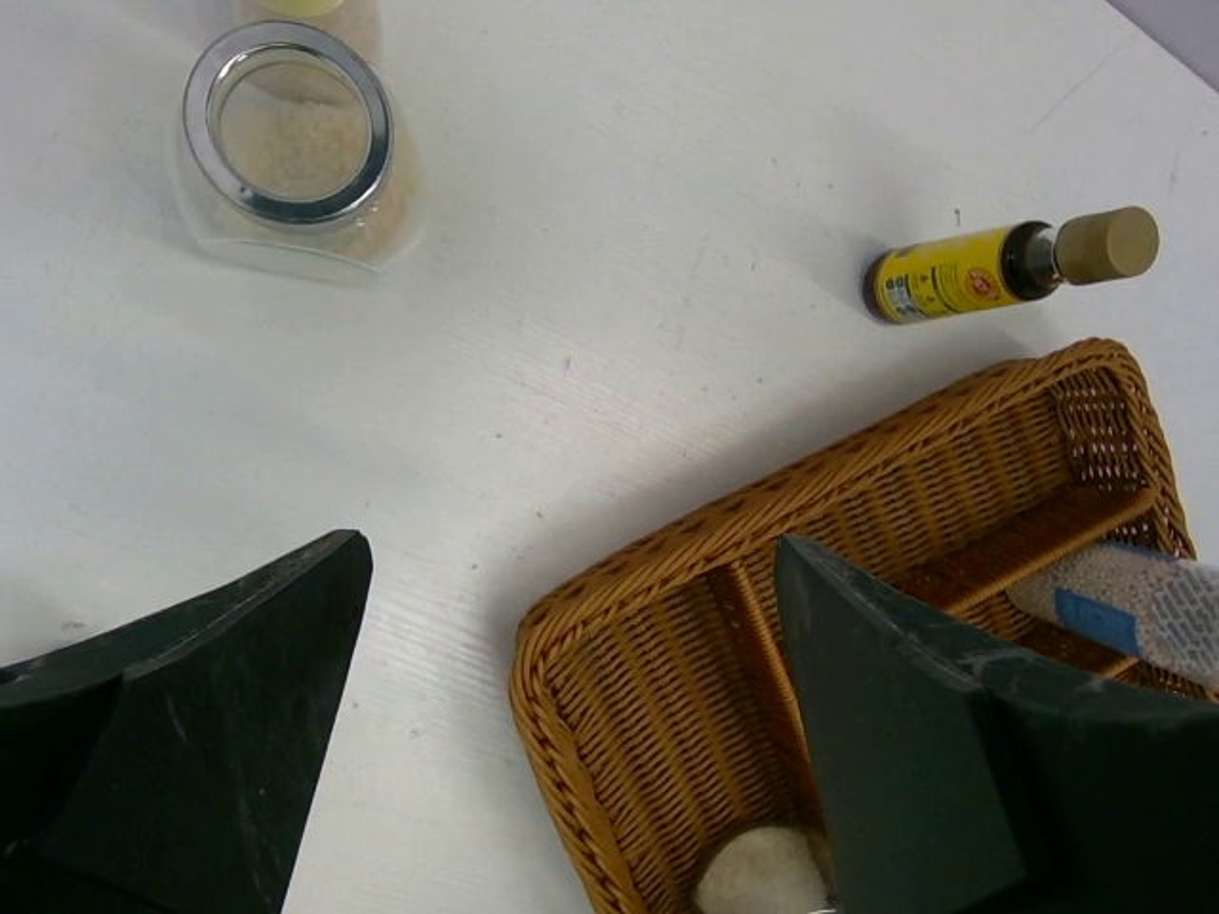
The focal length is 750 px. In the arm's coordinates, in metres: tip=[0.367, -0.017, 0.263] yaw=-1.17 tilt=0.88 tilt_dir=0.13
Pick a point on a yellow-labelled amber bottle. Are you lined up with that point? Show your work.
Yellow-labelled amber bottle: pixel (1014, 265)
Where the gripper would land if it went straight down: (440, 476)
Error right in the picture: about 0.245 m
Error up in the picture: about 0.099 m
Picture right, in the arm's axes = (cos(yaw), sin(yaw)) = (cos(-1.17), sin(-1.17)) = (0.390, -0.921)
Picture up, in the arm's axes = (-sin(yaw), cos(yaw)) = (0.921, 0.390)
Move = error right * picture right + error up * picture up = 0.245 * (0.390, -0.921) + 0.099 * (0.921, 0.390) = (0.187, -0.187) m
Target = tip + move = (0.367, -0.017) + (0.187, -0.187) = (0.554, -0.204) m
Distance to move = sqrt(0.187^2 + (-0.187)^2) = 0.264 m
Lined up (within 0.02 m)? 0.264 >= 0.02, so no
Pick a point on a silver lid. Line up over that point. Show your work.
Silver lid: pixel (256, 46)
Where the gripper would land if it went straight down: (440, 476)
Error right in the picture: about -0.073 m
Error up in the picture: about 0.154 m
Picture right, in the arm's axes = (cos(yaw), sin(yaw)) = (cos(-1.17), sin(-1.17)) = (0.390, -0.921)
Picture up, in the arm's axes = (-sin(yaw), cos(yaw)) = (0.921, 0.390)
Move = error right * picture right + error up * picture up = -0.073 * (0.390, -0.921) + 0.154 * (0.921, 0.390) = (0.113, 0.127) m
Target = tip + move = (0.367, -0.017) + (0.113, 0.127) = (0.480, 0.110) m
Distance to move = sqrt(0.113^2 + 0.127^2) = 0.170 m
Lined up before the move (within 0.02 m)? 0.170 >= 0.02, so no
